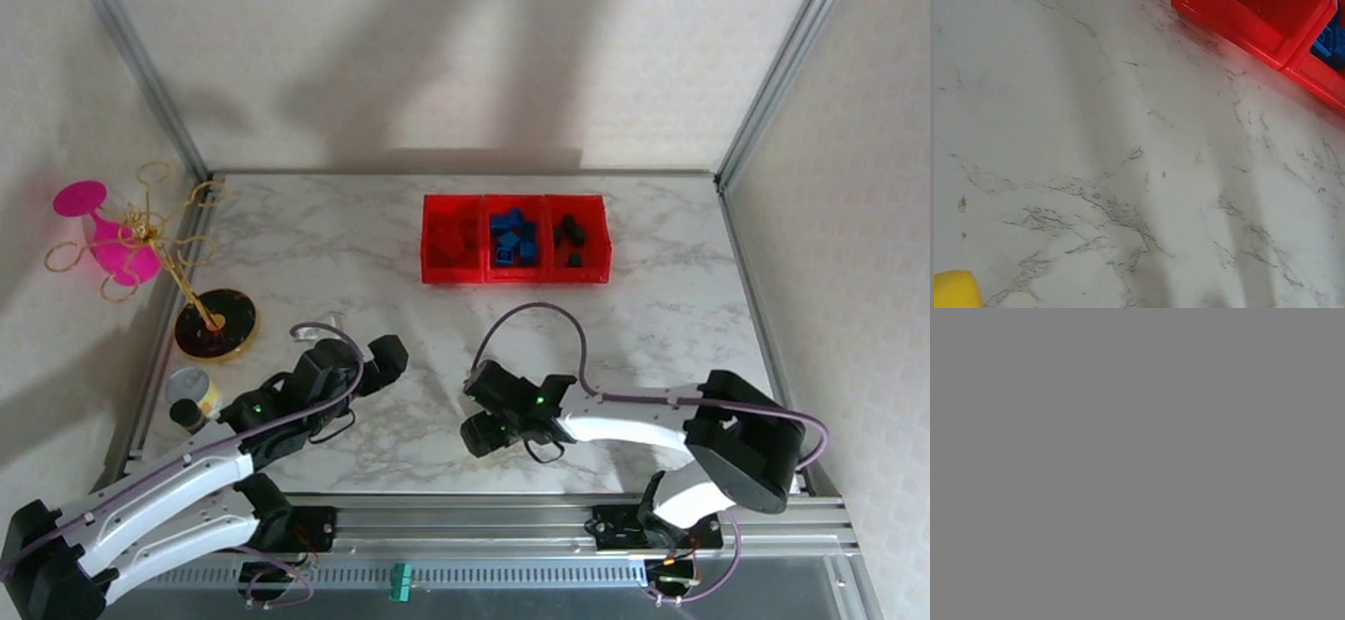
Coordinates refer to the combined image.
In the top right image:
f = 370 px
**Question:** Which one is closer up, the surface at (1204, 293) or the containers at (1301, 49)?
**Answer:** the surface at (1204, 293)

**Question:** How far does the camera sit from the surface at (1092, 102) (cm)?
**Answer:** approximately 25.7 centimeters

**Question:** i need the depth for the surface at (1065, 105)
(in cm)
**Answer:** approximately 24.6 centimeters

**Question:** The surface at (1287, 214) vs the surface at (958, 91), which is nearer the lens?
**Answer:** the surface at (958, 91)

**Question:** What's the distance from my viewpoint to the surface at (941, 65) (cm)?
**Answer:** approximately 21.3 centimeters

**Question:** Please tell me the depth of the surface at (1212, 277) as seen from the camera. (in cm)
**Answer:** approximately 27.2 centimeters

